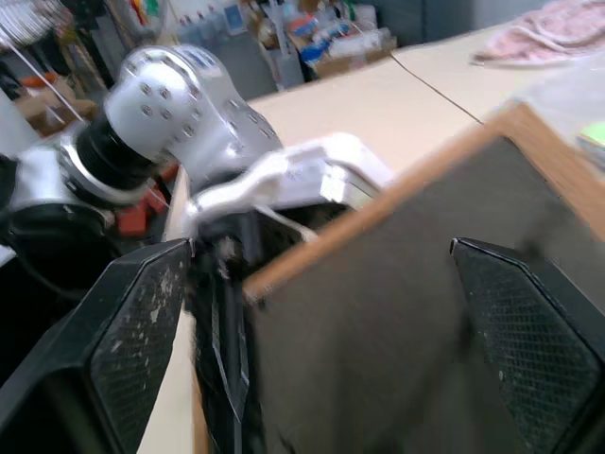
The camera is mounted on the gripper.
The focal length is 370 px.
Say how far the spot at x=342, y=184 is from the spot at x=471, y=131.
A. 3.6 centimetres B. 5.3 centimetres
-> B
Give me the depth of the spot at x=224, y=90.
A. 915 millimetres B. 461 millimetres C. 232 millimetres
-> C
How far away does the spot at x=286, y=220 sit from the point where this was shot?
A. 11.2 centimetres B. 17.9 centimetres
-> B
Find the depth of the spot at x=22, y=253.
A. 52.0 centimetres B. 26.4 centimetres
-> B
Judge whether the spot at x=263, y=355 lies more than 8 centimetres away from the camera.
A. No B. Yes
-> B
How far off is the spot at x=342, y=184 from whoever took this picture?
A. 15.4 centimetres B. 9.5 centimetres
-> A
